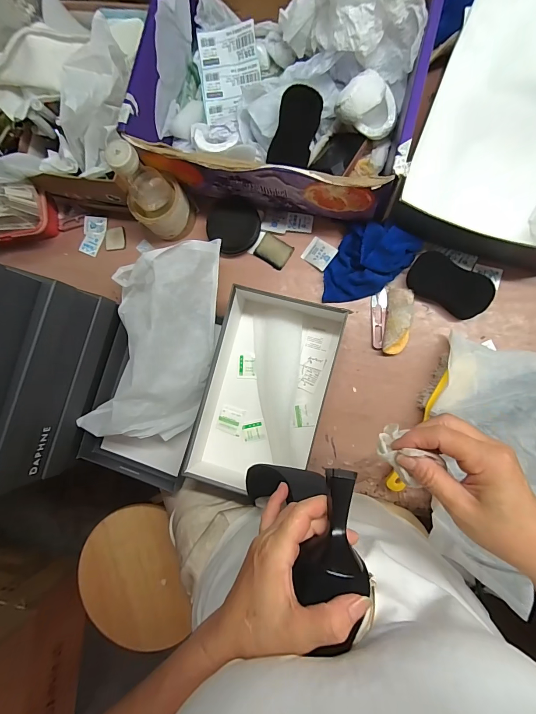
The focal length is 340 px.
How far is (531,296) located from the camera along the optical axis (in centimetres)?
53.8

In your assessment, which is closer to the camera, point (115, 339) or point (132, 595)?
point (115, 339)

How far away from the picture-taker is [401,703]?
18.4 cm

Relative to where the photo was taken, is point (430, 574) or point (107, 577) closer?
point (430, 574)

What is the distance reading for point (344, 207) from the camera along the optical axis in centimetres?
53.2

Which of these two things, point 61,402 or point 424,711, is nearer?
point 424,711

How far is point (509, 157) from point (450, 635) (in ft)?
1.982

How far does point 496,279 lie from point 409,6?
393 mm

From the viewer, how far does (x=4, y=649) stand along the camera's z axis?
87.1cm

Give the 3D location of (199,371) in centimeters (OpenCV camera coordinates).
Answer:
(-10.8, 2.3, 54.0)

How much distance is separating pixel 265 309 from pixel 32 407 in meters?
0.374

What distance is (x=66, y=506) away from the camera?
1322 mm

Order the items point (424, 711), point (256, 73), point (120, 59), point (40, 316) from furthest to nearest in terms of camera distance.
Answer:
point (256, 73) → point (120, 59) → point (40, 316) → point (424, 711)

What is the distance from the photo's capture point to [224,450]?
0.588 metres

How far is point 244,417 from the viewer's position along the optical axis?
587 mm

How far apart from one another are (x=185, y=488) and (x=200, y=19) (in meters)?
0.784

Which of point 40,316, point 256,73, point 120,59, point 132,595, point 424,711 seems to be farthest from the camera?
point 132,595

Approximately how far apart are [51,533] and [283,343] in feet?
4.291

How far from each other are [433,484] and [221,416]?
384 millimetres

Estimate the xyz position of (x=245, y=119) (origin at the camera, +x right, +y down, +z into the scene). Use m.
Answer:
(-0.037, -0.388, 0.561)

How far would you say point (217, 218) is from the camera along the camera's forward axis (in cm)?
58.5

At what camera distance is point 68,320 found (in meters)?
0.493

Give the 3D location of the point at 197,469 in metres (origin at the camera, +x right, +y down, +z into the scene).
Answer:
(-0.120, 0.192, 0.586)
